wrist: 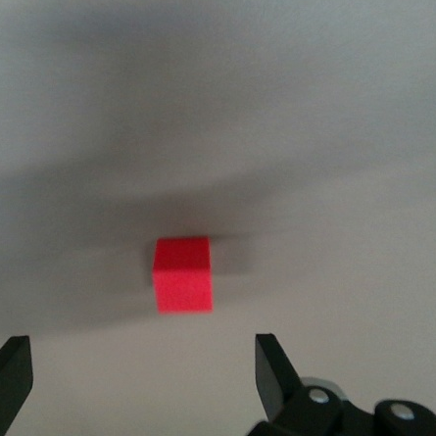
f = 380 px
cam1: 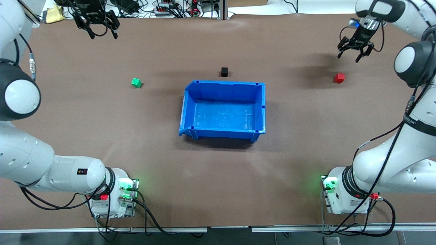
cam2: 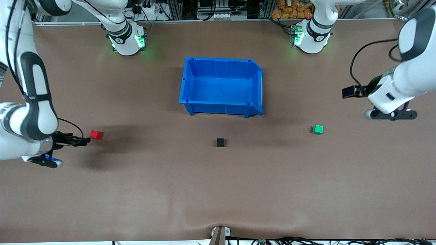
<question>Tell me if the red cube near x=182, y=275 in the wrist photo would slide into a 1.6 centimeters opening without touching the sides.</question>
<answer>no</answer>
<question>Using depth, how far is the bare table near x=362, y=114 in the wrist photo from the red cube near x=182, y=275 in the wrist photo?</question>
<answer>14.1 centimeters</answer>
